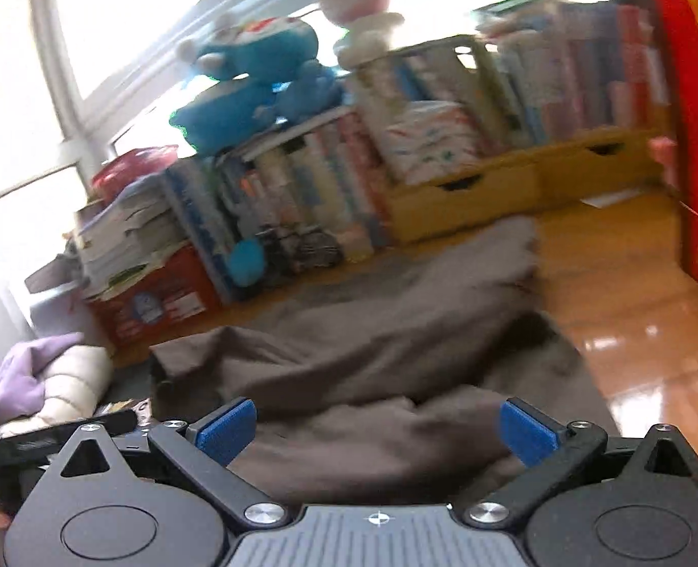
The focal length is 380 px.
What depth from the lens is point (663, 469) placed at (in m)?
0.062

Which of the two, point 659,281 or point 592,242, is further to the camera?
point 592,242

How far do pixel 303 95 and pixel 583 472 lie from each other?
0.624 meters

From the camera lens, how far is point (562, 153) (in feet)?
1.541

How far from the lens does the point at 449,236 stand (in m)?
0.564

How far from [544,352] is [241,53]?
59.9 centimetres

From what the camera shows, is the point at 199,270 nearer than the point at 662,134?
No

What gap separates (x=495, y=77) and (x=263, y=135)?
38.6cm

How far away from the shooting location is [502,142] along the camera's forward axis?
537mm

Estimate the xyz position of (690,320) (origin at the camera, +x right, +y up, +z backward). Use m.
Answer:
(0.274, -0.023, -0.216)

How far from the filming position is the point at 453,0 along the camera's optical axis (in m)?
0.523

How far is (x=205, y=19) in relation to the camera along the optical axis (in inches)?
25.29

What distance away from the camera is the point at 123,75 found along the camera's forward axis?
742 mm

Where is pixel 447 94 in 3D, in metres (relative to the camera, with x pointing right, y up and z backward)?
(0.148, 0.300, -0.534)

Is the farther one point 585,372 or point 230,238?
point 230,238

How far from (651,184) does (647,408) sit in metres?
0.435

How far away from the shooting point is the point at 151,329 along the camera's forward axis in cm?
76.2

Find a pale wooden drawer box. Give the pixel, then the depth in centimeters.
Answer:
(471, 194), 52.6 centimeters

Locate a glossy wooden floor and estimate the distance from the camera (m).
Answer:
(620, 286), 0.297 m
